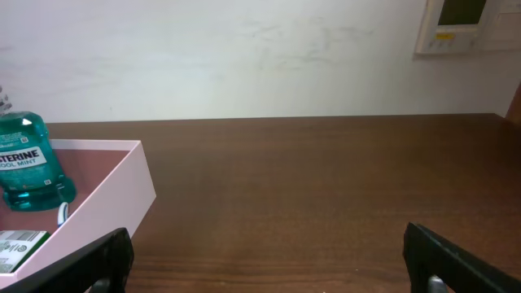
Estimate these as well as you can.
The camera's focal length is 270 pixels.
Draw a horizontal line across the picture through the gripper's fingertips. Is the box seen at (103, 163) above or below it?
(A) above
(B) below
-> A
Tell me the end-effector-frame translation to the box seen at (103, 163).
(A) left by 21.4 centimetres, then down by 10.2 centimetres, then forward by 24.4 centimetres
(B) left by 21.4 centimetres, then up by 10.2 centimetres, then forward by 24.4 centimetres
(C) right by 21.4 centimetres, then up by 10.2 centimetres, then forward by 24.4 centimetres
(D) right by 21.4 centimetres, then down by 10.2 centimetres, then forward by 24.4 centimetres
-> A
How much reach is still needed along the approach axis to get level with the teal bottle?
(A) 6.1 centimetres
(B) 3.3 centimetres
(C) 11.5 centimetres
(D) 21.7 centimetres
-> D
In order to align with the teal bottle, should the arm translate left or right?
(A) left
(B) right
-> A
